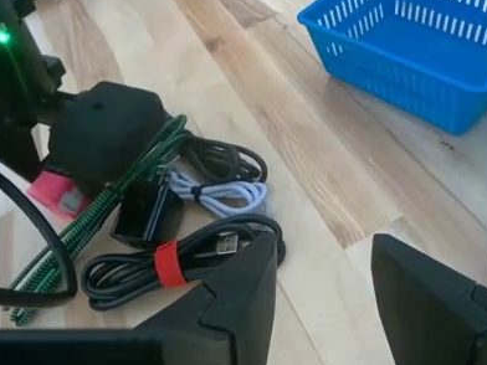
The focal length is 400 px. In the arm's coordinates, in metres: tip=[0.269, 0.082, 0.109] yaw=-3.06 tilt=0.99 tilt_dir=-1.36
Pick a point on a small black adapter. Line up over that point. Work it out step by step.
Small black adapter: pixel (143, 212)
Going straight down, the gripper lands at: (352, 353)
Error right in the image ≈ -0.126 m
Error up in the image ≈ 0.083 m
Image right, in the arm's axes = (cos(yaw), sin(yaw)) = (cos(-3.06), sin(-3.06)) = (-0.997, -0.082)
Image up, in the arm's axes = (-sin(yaw), cos(yaw)) = (0.082, -0.997)
Move = error right * image right + error up * image up = -0.126 * (-0.997, -0.082) + 0.083 * (0.082, -0.997) = (0.132, -0.072) m
Goal = tip + move = (0.269, 0.082) + (0.132, -0.072) = (0.401, 0.010) m
Distance to move = sqrt(0.132^2 + (-0.072)^2) = 0.150 m
Already lined up (within 0.02 m)? 0.150 >= 0.02, so no
